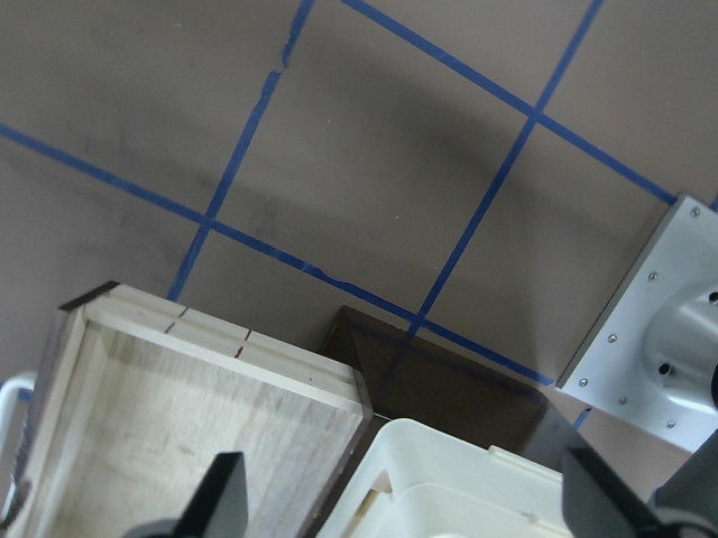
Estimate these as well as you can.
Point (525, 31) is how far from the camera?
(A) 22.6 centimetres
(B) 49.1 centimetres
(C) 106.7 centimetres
(B)
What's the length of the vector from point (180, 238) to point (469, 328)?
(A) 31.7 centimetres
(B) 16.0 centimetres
(A)
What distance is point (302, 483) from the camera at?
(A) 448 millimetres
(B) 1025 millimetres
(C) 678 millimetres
(A)
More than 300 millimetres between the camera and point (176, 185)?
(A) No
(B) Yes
(B)
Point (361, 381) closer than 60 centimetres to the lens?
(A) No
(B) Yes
(B)
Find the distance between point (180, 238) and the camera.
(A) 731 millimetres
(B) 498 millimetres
(B)
